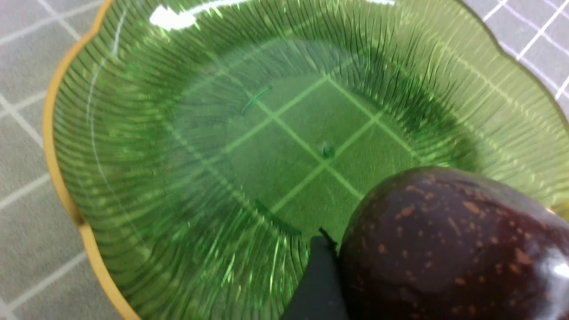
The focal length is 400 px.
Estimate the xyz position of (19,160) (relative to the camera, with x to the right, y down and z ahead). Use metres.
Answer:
(-0.121, -0.002, 0.182)

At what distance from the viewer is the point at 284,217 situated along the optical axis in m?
0.200

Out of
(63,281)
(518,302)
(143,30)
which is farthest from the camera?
(143,30)

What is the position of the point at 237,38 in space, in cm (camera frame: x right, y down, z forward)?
(-2.9, -7.4, 23.5)

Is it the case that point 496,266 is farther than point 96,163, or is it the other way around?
point 96,163

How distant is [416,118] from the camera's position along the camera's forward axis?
242 mm

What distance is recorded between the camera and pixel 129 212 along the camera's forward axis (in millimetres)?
179

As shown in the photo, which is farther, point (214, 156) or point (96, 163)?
point (214, 156)

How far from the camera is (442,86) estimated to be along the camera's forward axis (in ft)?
0.776

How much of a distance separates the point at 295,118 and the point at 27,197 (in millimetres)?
137

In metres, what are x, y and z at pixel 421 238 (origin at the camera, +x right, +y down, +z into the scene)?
(0.029, 0.016, 0.086)

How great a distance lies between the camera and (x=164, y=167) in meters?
0.196

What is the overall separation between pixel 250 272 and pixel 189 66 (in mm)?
116

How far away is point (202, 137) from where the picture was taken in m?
0.210

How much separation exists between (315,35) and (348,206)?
109 millimetres

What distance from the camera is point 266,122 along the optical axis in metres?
0.226

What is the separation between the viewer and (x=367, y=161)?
0.230 m

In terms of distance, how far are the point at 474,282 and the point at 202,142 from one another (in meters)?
0.157

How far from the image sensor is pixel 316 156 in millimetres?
224

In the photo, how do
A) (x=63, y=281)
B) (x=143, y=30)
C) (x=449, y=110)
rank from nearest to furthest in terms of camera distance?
(x=63, y=281) < (x=143, y=30) < (x=449, y=110)

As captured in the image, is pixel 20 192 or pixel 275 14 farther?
pixel 275 14

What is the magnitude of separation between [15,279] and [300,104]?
162 mm

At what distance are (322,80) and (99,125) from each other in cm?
13.0
